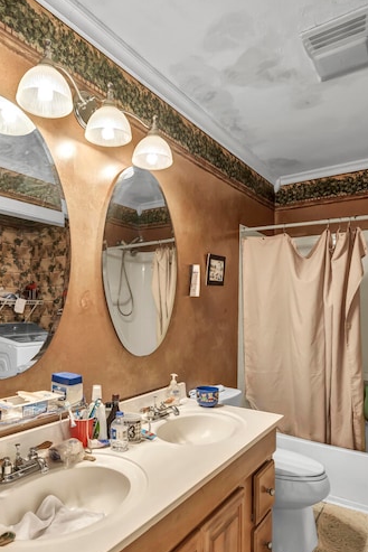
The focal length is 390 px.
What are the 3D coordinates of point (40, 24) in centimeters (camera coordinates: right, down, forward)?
(-53, -89, 143)

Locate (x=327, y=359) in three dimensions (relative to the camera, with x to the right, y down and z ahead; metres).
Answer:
(0.98, 0.62, 2.89)

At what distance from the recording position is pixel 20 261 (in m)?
1.26

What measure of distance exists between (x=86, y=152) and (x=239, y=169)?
161 cm

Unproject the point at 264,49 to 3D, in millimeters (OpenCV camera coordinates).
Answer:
(322, -962, 1887)

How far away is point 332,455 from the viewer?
259 centimetres

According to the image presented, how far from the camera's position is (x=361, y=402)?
109 inches

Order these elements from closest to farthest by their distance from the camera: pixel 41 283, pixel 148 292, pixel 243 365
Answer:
pixel 41 283 < pixel 148 292 < pixel 243 365

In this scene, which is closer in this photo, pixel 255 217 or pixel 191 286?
pixel 191 286

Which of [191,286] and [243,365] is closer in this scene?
[191,286]

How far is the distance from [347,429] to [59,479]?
2246 millimetres

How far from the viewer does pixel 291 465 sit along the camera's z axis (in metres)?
2.01

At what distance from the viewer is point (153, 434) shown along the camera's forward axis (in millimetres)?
1471

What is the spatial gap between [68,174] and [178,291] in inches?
37.7

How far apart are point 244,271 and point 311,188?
3.31 ft

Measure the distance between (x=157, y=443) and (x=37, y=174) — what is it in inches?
42.4

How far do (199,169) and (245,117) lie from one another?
39 cm

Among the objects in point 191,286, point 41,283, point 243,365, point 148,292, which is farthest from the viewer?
point 243,365

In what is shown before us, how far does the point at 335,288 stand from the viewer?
2874 mm

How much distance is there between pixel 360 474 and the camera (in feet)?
8.19

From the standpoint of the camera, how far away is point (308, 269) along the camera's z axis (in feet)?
9.78

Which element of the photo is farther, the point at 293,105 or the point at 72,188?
the point at 293,105

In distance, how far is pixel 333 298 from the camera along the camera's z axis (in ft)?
9.43
